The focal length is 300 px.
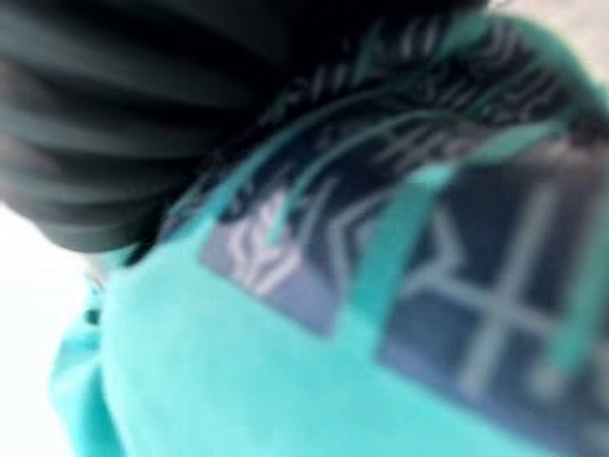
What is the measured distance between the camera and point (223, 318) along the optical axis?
5.4cm

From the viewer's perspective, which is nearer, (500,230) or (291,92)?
(500,230)

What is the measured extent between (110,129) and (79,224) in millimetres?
31

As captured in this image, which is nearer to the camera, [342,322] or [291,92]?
[342,322]

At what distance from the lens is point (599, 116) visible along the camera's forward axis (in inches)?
2.56

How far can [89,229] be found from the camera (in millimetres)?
80

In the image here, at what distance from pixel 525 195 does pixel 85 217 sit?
92mm

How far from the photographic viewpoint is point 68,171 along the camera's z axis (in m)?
0.065

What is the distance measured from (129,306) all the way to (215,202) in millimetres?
31

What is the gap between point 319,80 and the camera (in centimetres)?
6.6

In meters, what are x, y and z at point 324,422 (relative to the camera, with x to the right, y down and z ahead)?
(0.005, 0.025, 0.043)

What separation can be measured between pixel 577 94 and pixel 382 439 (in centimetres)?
8.4

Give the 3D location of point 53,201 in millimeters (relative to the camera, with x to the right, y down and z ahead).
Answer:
(-57, -10, 72)

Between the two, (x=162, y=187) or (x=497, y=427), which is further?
(x=162, y=187)

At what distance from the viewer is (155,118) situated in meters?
0.061

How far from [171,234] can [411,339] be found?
5.3 centimetres

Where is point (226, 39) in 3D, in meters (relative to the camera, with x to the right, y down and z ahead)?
(-0.012, -0.038, 0.056)

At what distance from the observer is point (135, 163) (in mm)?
67

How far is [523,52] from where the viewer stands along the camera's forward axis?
0.069 m

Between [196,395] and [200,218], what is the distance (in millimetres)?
34

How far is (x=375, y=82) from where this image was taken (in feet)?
0.222
